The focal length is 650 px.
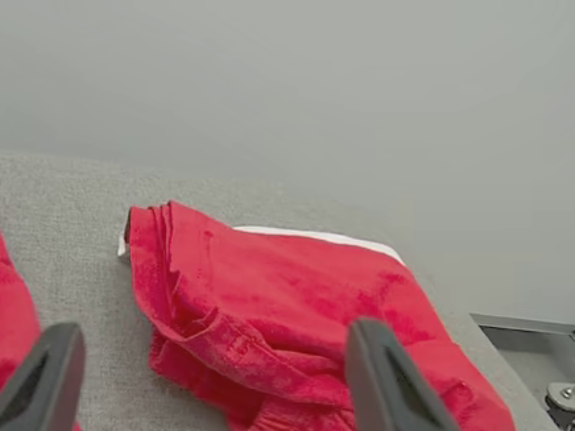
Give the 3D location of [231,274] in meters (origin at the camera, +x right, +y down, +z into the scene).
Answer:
(-0.022, 0.022, 0.248)

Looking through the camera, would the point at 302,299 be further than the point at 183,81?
No

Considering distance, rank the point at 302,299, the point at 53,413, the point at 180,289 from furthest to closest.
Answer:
the point at 302,299
the point at 180,289
the point at 53,413

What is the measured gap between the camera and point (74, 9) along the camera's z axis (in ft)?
2.049

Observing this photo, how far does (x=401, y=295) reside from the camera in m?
0.332

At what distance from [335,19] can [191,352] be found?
1.811 ft

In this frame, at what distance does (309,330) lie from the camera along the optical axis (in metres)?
0.227

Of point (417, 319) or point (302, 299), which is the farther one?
point (417, 319)

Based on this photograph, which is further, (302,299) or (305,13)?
(305,13)

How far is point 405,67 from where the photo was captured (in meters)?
0.745

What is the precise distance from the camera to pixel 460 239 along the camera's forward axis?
2.917 ft

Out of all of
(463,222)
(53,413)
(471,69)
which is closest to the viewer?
(53,413)

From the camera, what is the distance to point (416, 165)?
0.812 meters

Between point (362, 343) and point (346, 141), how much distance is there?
0.682m

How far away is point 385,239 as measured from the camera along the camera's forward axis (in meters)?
0.442

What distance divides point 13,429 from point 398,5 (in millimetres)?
692

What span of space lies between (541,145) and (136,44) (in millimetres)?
500

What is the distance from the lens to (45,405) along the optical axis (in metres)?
0.079

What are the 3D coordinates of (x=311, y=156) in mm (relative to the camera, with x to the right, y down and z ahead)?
(26, -68, 770)

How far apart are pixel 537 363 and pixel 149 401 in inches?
35.32

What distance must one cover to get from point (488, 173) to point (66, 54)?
1.697 feet

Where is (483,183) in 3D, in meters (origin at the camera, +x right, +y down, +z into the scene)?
(0.239, -0.038, 0.851)

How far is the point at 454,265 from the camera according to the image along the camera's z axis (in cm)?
90.8
